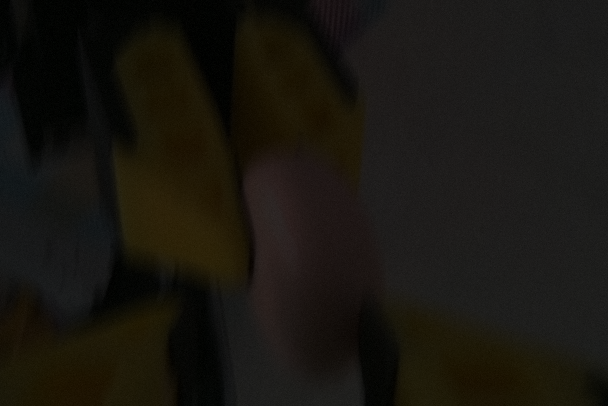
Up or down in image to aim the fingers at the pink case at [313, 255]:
Up.
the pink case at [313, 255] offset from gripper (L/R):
0.3 inches right.
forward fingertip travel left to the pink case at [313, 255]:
0.2 inches.
